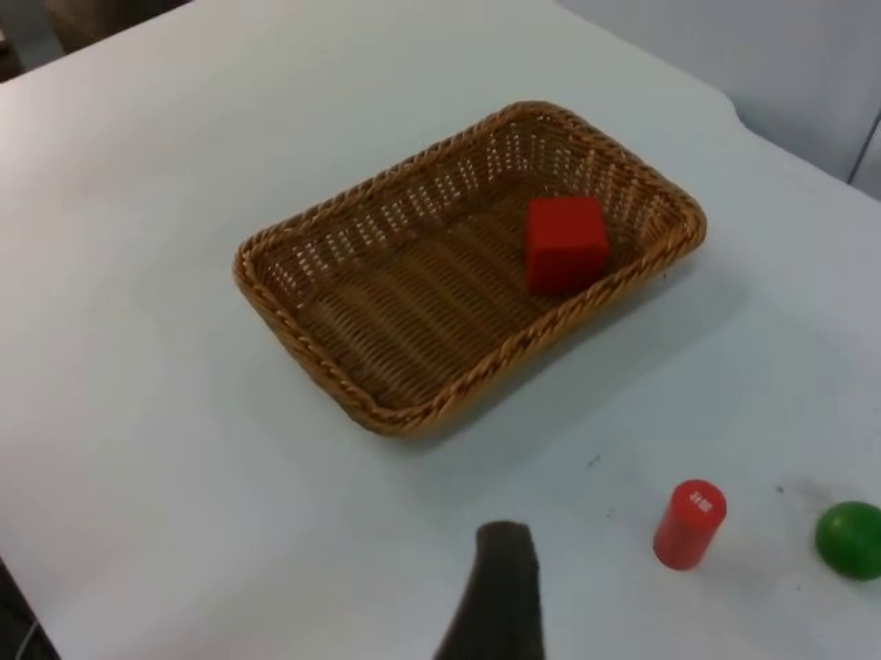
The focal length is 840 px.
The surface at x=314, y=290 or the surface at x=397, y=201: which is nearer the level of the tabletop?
the surface at x=314, y=290
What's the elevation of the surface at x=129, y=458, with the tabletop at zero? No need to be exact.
0 cm
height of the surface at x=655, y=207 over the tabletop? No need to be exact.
5 cm
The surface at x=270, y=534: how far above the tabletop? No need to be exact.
0 cm
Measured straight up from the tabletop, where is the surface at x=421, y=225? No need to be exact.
2 cm
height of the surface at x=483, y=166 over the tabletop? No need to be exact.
4 cm
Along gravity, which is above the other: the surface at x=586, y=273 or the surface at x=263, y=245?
the surface at x=263, y=245
